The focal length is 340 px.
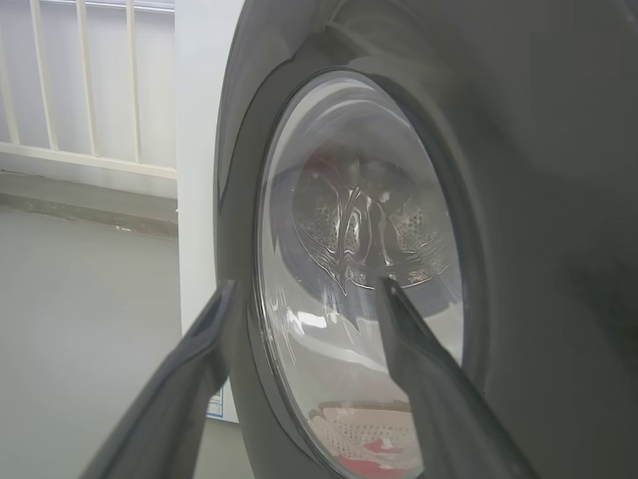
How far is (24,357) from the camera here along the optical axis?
2.397ft

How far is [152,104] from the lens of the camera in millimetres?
1258

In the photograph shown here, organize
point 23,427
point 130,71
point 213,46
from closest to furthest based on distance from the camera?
point 213,46
point 23,427
point 130,71

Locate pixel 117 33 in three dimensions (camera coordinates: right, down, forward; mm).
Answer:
(-712, -731, 1186)

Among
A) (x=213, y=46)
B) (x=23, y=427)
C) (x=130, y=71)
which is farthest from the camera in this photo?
(x=130, y=71)

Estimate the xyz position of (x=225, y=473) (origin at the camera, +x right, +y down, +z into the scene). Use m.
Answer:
(-0.167, 0.420, 0.569)

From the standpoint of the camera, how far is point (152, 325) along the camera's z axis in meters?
0.90

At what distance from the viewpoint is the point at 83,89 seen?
49.76 inches

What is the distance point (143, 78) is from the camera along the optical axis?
48.38 inches

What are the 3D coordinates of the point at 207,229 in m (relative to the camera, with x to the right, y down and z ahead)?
(-0.160, -0.013, 0.484)

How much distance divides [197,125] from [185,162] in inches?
2.05

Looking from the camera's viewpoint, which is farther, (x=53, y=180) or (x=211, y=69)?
(x=53, y=180)

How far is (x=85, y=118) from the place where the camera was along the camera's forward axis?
1.31 metres

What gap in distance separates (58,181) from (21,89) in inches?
15.66

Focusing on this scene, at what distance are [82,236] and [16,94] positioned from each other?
2.009ft

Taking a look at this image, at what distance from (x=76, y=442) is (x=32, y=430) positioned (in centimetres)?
9.2

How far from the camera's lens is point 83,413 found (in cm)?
63.2

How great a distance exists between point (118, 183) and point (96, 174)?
104mm

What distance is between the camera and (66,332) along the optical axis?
828 millimetres

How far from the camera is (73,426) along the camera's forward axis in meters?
0.60

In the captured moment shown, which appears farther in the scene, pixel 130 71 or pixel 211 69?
pixel 130 71

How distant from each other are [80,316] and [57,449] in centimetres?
41.3

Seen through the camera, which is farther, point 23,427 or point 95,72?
point 95,72
